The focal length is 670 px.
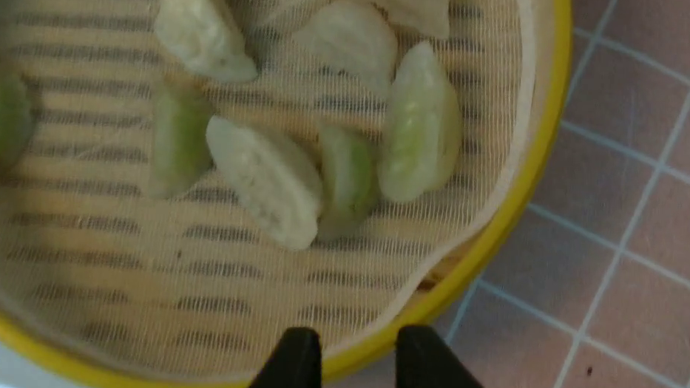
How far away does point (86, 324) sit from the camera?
0.839 ft

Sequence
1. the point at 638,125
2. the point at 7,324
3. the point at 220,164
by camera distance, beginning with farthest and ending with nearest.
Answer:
the point at 638,125
the point at 220,164
the point at 7,324

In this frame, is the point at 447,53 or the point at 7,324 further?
the point at 447,53

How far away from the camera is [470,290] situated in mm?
289

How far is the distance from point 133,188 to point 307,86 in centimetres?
8.2

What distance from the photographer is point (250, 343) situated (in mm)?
256

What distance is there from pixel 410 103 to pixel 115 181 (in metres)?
0.123

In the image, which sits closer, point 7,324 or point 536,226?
point 7,324

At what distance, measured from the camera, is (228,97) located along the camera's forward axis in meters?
0.272

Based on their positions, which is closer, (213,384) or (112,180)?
(213,384)

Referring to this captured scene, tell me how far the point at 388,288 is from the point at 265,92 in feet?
0.304

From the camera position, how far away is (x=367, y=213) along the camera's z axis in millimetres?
259

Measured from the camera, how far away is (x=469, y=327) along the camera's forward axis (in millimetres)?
286

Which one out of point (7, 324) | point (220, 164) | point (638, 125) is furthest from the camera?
point (638, 125)

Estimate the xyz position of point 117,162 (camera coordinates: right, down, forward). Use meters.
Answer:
(-0.093, -0.013, 0.274)

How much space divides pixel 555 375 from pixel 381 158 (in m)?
0.118

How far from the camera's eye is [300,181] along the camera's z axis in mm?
247

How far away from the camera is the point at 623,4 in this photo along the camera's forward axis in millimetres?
310

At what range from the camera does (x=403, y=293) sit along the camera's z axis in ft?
0.794

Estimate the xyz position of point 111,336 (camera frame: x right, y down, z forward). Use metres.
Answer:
(-0.089, 0.055, 0.255)

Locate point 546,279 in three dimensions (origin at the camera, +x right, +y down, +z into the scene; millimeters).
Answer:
(86, 37, 289)

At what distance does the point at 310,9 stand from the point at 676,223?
0.592 feet

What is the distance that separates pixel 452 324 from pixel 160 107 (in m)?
0.151
